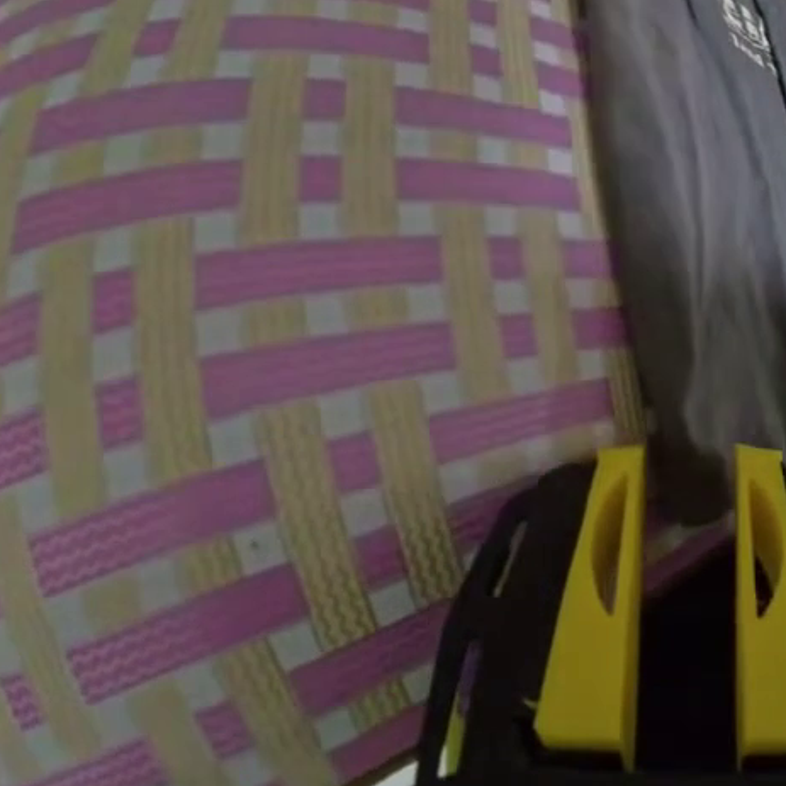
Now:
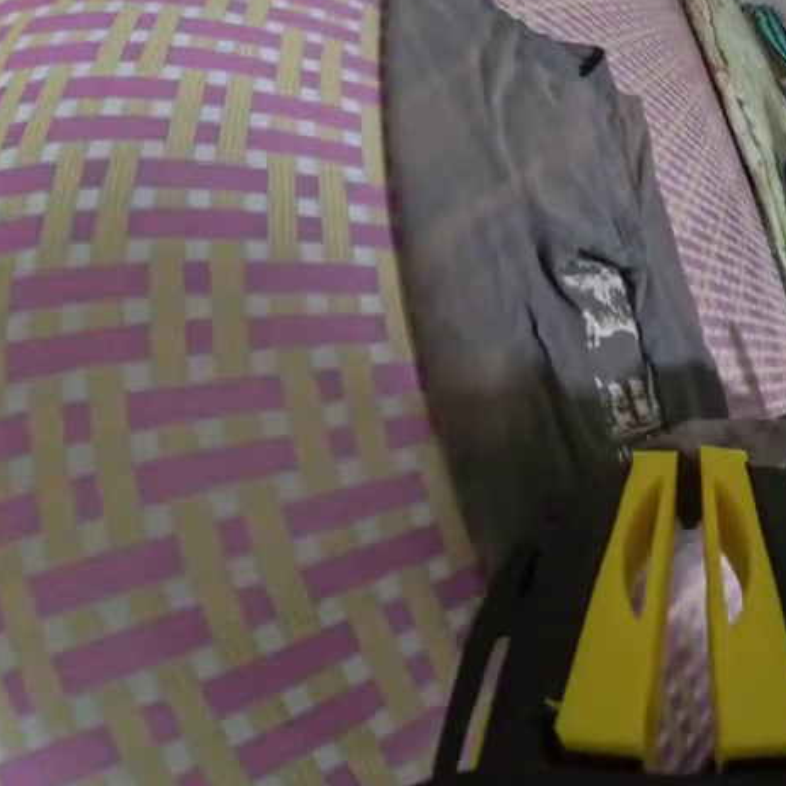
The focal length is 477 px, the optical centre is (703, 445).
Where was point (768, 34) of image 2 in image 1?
out of view
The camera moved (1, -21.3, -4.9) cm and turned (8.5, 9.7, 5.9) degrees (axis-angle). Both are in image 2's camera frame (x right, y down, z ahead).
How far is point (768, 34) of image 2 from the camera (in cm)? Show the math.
In image 1: out of view, so can't triangulate
Estimated depth ≈ 144.1 cm
